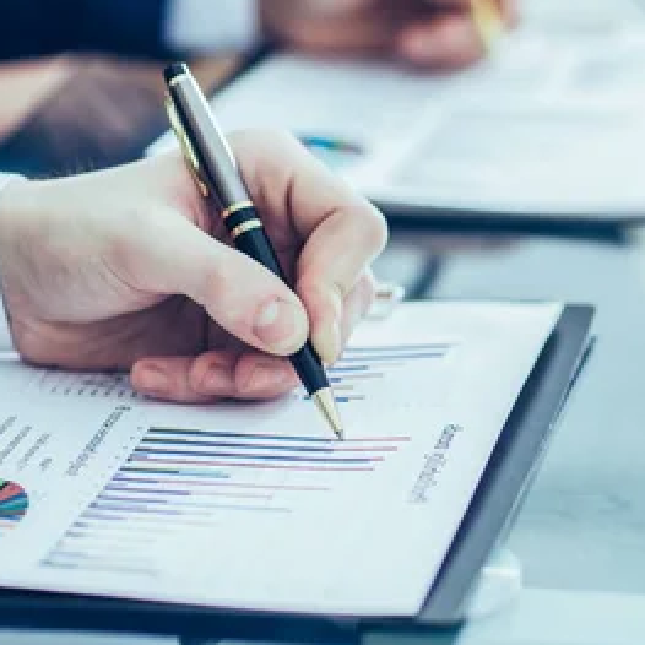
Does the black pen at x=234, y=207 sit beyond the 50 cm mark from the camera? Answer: Yes
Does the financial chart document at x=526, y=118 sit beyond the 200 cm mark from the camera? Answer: No
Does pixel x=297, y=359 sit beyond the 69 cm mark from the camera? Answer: Yes
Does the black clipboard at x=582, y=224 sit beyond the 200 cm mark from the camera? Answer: No
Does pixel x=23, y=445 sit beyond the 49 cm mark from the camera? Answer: Yes
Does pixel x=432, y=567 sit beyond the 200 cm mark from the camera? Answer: No
